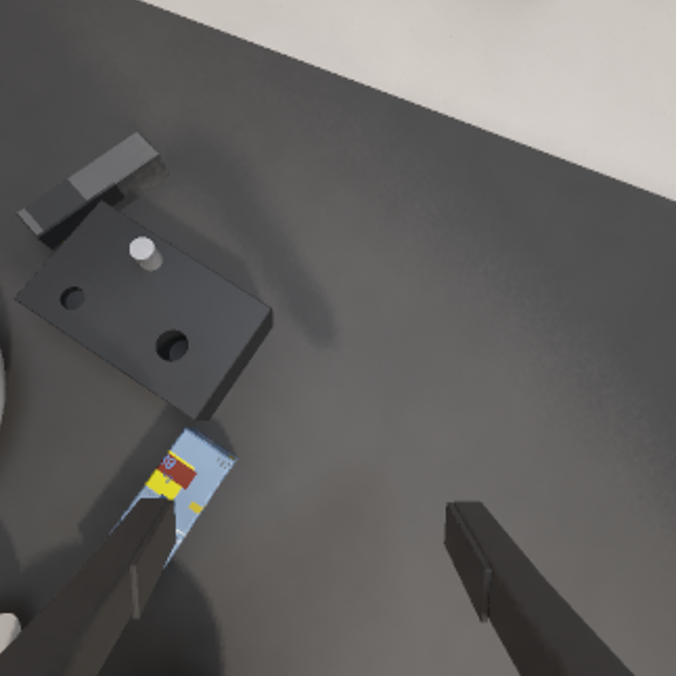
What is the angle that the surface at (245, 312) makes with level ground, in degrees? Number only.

0

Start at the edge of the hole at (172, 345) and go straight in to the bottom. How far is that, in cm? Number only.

2.0

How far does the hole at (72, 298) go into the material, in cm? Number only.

0.4

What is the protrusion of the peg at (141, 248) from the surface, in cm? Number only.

1.2

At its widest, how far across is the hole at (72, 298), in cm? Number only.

0.9

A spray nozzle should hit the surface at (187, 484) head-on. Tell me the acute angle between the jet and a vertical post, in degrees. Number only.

0

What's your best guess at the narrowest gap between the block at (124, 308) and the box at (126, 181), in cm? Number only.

1.2

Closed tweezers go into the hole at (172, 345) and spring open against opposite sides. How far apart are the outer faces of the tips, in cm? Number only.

1.3

